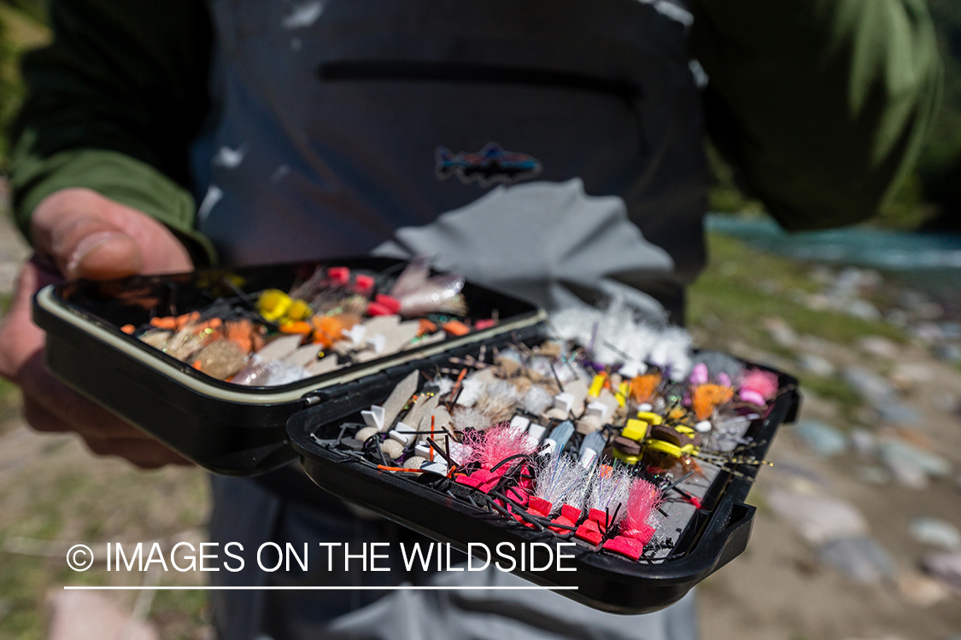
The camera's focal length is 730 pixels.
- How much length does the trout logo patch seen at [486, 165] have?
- 45mm
